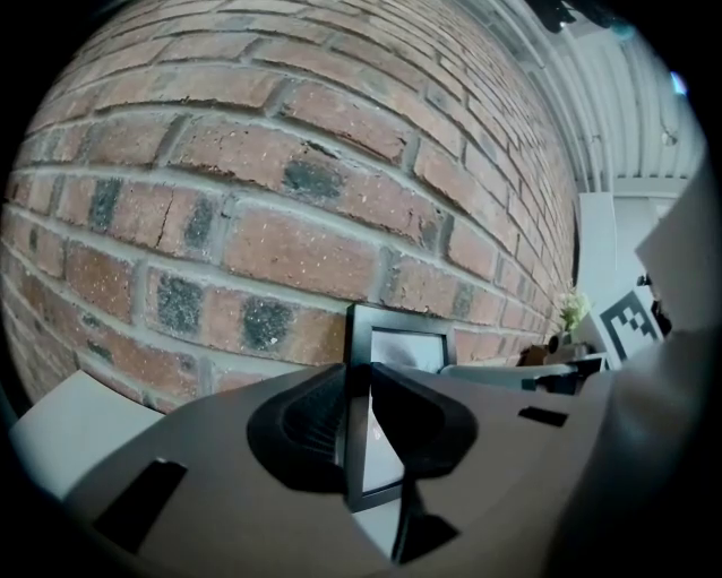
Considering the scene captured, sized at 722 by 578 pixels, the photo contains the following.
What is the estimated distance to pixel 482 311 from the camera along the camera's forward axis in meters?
0.201

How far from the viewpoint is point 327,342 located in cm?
12.5

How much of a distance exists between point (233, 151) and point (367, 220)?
106 millimetres

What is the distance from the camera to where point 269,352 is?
0.109 m

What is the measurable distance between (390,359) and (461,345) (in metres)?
0.128

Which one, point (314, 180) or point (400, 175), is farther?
point (400, 175)

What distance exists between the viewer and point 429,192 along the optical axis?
137mm

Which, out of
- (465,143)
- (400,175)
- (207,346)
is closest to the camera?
(207,346)

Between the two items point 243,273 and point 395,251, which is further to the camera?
point 395,251

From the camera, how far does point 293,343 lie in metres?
0.115

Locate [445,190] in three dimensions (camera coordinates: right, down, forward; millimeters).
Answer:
(83, -97, 144)

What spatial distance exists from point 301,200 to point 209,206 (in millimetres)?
60

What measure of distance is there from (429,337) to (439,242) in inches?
3.47

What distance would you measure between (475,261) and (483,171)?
122 millimetres

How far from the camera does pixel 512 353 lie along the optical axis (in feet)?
0.948

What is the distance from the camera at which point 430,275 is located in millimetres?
152

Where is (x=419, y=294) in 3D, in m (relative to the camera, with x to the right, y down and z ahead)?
(0.053, 0.005, 0.151)

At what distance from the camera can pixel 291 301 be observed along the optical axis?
0.110m

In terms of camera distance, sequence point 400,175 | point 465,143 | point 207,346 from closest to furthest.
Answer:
point 207,346, point 400,175, point 465,143

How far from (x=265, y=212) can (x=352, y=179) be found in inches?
2.55

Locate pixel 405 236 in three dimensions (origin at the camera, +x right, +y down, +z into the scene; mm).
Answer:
(37, -43, 135)

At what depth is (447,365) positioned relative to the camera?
0.438 feet
